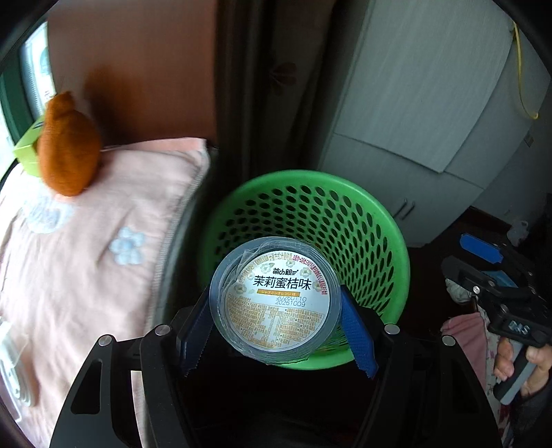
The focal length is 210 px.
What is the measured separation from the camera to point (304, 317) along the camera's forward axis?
0.333 feet

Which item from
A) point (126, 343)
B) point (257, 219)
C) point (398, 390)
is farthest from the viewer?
point (257, 219)

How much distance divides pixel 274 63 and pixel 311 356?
564 mm

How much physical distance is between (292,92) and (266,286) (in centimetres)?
51.3

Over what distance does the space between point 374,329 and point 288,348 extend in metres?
0.042

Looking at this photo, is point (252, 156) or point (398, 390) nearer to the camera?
point (398, 390)

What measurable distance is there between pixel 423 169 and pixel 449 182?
140 mm

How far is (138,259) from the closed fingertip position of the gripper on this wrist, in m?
0.132

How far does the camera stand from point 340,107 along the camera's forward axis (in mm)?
398

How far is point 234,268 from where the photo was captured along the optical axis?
12.1 cm

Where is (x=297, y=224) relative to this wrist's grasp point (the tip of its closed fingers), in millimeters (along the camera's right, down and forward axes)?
(41, -54, 266)

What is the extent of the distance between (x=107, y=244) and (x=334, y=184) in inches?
12.39

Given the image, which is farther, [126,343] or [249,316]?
[249,316]

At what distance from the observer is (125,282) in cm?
15.2

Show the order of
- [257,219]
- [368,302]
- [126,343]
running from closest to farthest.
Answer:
[126,343] → [368,302] → [257,219]

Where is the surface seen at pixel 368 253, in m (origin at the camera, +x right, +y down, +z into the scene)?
(0.150, 0.030, 0.320)

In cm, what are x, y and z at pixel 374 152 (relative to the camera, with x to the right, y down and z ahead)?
(25.8, -21.6, 48.4)

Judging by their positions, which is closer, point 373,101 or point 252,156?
point 373,101

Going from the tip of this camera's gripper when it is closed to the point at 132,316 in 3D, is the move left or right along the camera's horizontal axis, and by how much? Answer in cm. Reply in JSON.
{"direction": "left", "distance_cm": 11.8}

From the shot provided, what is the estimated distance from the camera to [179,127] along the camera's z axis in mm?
232

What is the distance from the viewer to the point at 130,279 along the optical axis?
155 mm

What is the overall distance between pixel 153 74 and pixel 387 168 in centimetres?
58.2

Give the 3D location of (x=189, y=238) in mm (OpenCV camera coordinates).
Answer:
(-89, 5, 207)

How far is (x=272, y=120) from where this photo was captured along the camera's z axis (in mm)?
536

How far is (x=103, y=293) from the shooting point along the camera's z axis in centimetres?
14.2

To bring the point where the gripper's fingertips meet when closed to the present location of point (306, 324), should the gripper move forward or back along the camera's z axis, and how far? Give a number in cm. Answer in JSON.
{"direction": "back", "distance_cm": 3.1}

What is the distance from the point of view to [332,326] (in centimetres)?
9.9
